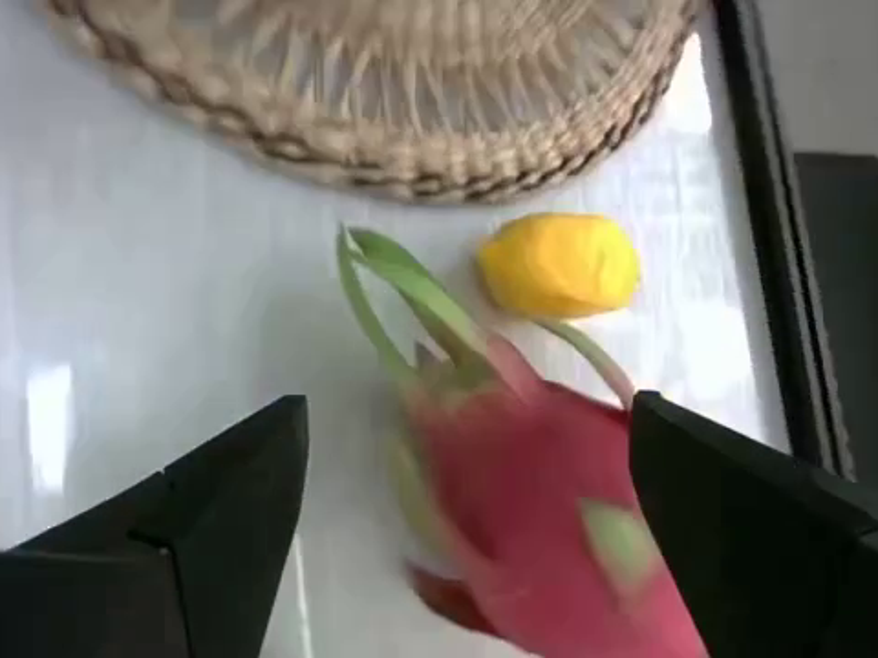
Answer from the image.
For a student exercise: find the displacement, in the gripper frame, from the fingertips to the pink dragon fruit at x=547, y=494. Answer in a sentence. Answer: For the tool tip to get to the pink dragon fruit at x=547, y=494, move it 2.5 centimetres to the right, 5.2 centimetres down and 4.9 centimetres forward.
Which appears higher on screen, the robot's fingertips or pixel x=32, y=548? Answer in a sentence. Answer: In the frame, the robot's fingertips appear higher than pixel x=32, y=548.
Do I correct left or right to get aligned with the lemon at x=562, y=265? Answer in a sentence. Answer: In the photo, the lemon at x=562, y=265 is found to the right of the gripper.
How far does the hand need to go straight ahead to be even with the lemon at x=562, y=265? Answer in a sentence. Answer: For the fingertips to be even with the lemon at x=562, y=265, the arm must advance 12.6 centimetres.
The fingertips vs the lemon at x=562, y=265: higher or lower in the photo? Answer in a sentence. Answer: In the photo, the fingertips appear lower than the lemon at x=562, y=265.
